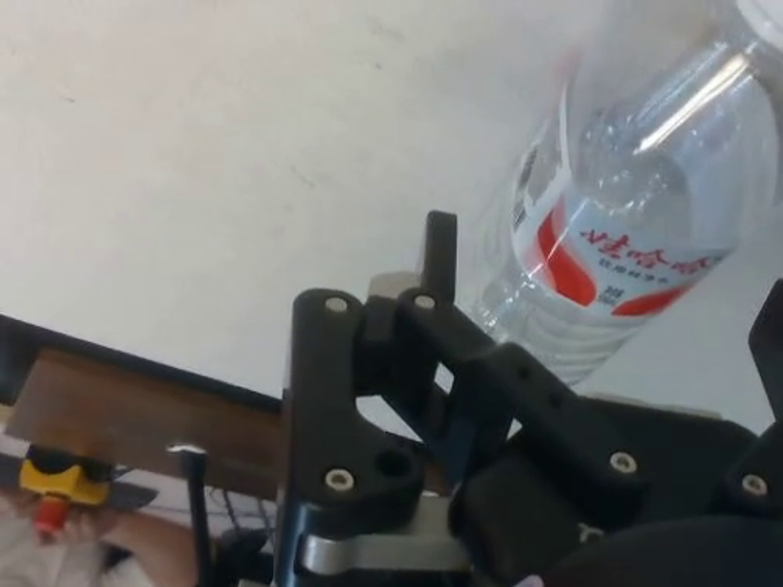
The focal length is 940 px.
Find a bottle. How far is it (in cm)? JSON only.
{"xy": [653, 202], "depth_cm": 23.7}
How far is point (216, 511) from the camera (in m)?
1.469
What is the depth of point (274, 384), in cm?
61.9
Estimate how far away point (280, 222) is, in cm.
40.4
